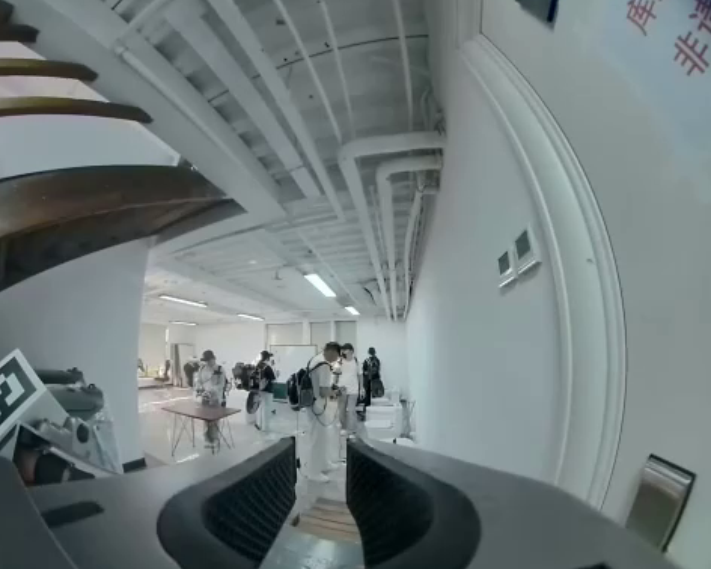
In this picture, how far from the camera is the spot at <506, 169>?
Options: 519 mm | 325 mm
519 mm
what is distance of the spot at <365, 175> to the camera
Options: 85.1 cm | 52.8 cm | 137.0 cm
137.0 cm
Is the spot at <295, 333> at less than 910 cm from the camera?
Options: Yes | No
Yes
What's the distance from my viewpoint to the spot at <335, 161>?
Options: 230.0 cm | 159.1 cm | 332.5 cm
159.1 cm
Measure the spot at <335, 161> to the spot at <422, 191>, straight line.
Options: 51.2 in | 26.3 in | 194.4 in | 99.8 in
26.3 in
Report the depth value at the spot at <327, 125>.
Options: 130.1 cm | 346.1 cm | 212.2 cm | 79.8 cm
130.1 cm
